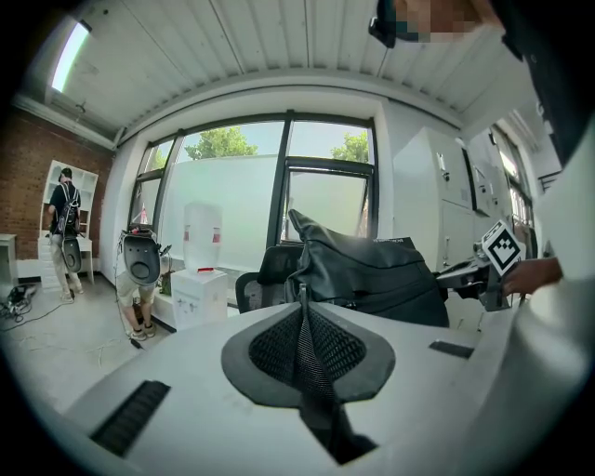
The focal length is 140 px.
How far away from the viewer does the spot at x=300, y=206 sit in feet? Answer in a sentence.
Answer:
The spot at x=300, y=206 is at a depth of 4.5 feet.
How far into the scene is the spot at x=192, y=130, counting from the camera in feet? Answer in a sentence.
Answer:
The distance between the camera and the spot at x=192, y=130 comes out to 4.6 feet.
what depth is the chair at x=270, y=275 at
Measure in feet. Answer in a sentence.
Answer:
The distance between the lens and the chair at x=270, y=275 is 1.9 feet.
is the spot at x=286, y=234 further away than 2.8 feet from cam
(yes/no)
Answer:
Yes.
